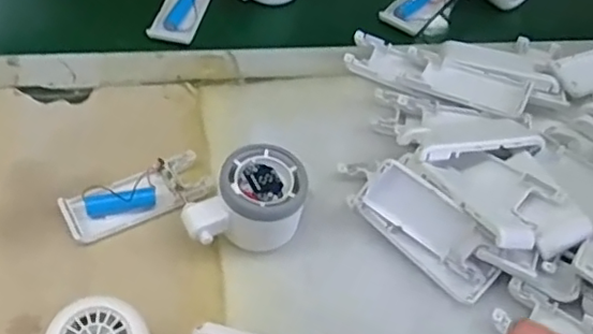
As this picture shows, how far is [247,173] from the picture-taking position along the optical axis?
41.4cm

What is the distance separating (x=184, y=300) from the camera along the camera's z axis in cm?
41.0

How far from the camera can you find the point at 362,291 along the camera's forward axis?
43.4 centimetres

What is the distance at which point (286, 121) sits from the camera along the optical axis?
1.696ft

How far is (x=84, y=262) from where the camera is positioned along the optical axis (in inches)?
16.12

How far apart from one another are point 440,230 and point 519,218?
0.186ft

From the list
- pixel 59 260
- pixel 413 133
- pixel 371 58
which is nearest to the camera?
pixel 59 260

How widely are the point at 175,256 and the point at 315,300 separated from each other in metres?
0.10

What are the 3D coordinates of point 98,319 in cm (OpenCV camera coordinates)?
(-11.1, 8.5, 33.9)

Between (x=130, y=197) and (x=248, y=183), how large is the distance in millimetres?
91

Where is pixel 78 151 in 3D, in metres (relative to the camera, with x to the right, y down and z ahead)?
(-0.169, -0.012, 0.472)

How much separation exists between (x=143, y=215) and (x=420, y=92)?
25.3cm

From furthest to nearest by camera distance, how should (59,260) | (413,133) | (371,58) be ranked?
(371,58)
(413,133)
(59,260)

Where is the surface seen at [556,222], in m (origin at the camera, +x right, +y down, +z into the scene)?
(0.177, 0.038, 0.434)

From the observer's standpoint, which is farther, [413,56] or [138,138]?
[413,56]

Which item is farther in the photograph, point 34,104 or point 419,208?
point 34,104

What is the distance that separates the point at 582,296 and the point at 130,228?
1.034ft

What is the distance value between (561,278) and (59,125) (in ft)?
1.28

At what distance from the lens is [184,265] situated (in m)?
0.42

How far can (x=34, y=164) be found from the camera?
461mm

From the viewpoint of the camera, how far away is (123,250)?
0.42 metres

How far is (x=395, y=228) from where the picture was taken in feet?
1.46

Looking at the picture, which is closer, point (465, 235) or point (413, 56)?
point (465, 235)
